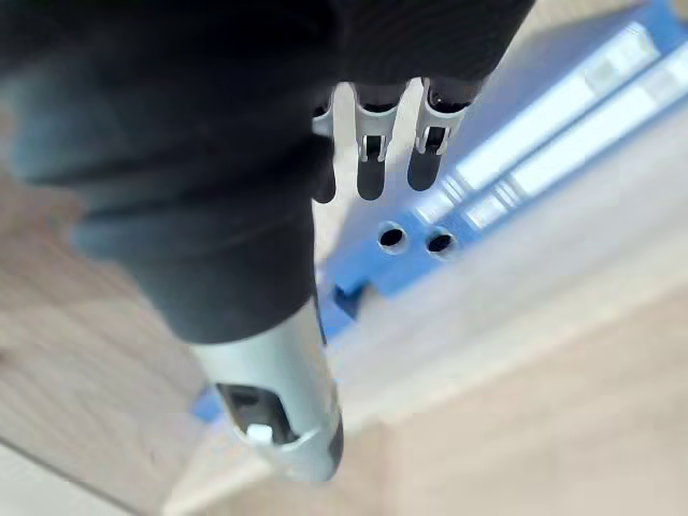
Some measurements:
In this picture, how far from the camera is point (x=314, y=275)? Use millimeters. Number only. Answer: 72
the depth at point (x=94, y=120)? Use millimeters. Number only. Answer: 43
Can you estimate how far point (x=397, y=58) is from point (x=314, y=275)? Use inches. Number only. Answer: 1.9
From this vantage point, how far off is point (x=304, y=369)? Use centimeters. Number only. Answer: 7.2
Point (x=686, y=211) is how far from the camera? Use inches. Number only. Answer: 6.2
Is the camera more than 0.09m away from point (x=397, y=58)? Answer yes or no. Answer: no
